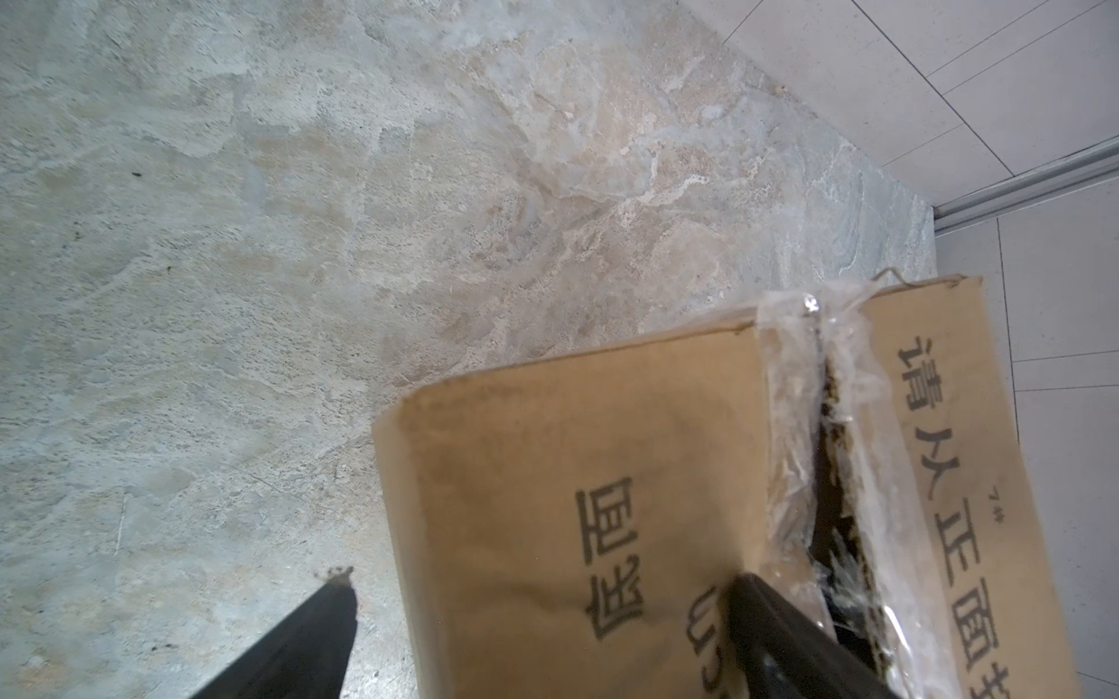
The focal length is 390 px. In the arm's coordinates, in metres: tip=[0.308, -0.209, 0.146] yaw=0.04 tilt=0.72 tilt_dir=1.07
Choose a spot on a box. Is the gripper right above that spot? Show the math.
Box: at (592, 482)
Spot straight below the gripper: (538, 597)
Error right in the picture: about -0.003 m
Error up in the picture: about 0.028 m
Picture right, in the arm's axes = (cos(yaw), sin(yaw)) = (cos(0.04), sin(0.04)) = (0.999, 0.040)
Picture up, in the arm's axes = (-sin(yaw), cos(yaw)) = (-0.040, 0.999)
Move = error right * picture right + error up * picture up = -0.003 * (0.999, 0.040) + 0.028 * (-0.040, 0.999) = (-0.004, 0.028) m
New position = tip + move = (0.308, -0.209) + (-0.004, 0.028) = (0.304, -0.181) m
Length of the move = sqrt((-0.004)^2 + 0.028^2) = 0.028 m
Lined up (within 0.02 m)? 0.028 >= 0.02, so no
